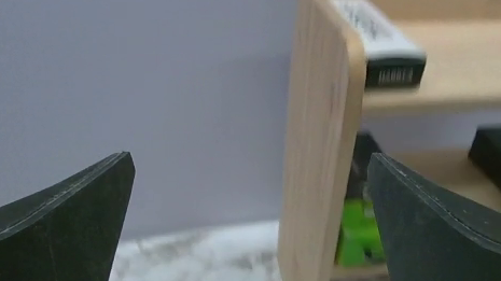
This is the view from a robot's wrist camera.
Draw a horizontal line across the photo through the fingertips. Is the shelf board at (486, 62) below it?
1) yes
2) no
2
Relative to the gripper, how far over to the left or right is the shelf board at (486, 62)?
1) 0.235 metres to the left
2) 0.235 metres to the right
2
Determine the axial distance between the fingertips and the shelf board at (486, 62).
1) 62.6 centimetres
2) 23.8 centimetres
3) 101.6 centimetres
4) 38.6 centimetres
2
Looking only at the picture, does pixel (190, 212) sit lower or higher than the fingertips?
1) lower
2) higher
1
